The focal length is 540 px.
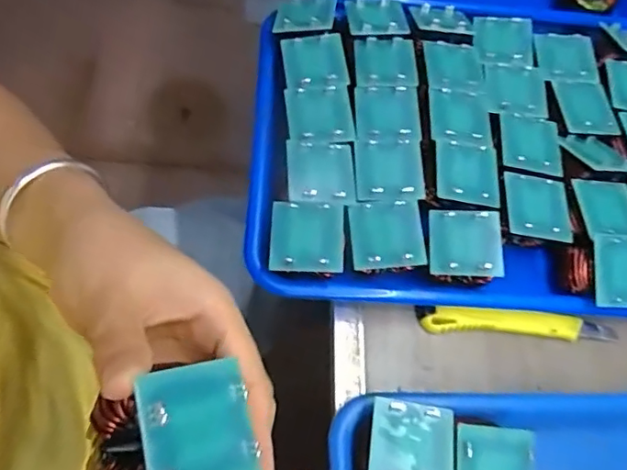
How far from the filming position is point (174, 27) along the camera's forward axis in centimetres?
150.6

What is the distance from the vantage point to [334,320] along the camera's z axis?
370 mm

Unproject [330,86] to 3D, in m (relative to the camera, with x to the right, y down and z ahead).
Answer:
(0.012, -0.107, 0.391)

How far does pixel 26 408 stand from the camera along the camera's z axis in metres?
0.33

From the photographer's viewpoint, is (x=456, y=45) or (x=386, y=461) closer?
(x=386, y=461)

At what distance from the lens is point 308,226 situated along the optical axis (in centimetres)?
34.0

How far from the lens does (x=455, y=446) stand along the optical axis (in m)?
0.29

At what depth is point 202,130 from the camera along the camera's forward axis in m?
1.48

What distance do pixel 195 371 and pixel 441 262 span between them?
0.686 ft

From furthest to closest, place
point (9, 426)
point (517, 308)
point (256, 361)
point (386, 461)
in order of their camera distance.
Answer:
point (517, 308), point (9, 426), point (386, 461), point (256, 361)

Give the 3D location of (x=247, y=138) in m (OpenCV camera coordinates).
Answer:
(-0.180, -0.264, 1.465)

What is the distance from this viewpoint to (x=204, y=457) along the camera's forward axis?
172mm

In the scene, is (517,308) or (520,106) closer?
(517,308)

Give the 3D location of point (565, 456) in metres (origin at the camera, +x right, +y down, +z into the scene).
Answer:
(0.157, 0.138, 0.337)

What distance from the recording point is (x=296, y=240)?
336mm

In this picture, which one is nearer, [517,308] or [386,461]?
[386,461]

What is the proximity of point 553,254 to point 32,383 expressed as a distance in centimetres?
36.7

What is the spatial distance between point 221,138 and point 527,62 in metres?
1.14

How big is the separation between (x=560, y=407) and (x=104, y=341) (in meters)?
0.28

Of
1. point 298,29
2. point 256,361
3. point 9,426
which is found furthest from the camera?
point 298,29

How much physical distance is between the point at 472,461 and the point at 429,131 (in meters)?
0.22

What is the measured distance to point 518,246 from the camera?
15.64 inches

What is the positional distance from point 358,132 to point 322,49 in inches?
3.03
